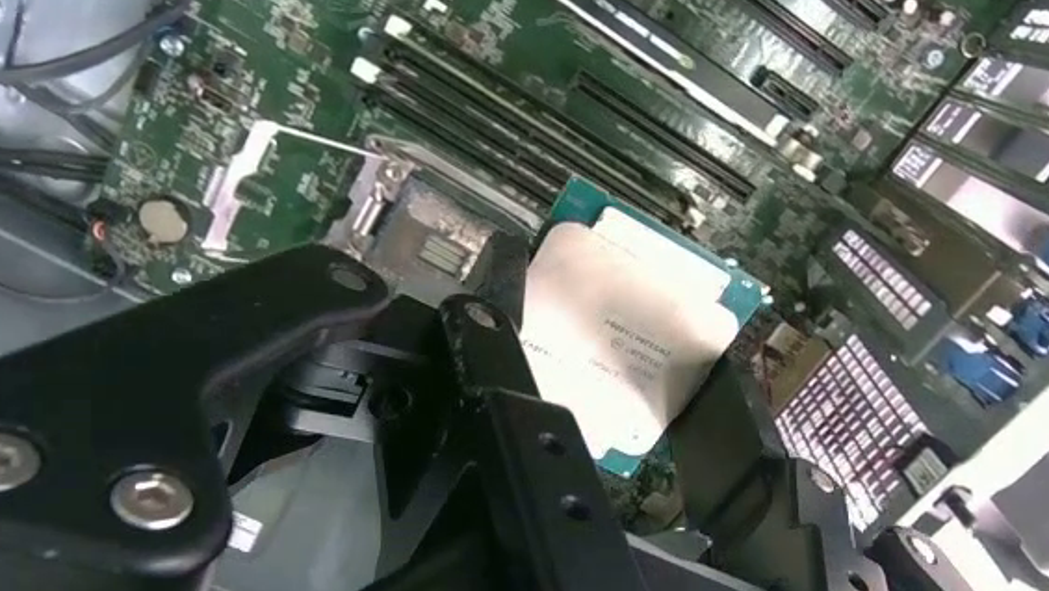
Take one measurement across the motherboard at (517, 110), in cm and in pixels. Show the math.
True size ≈ 33.8 cm
Edge pixels: (130, 110), (929, 110)
Size in pixels = 929 - 130 = 799 px
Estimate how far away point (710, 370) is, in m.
0.150
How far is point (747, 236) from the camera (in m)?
0.336
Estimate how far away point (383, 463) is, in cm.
10.8
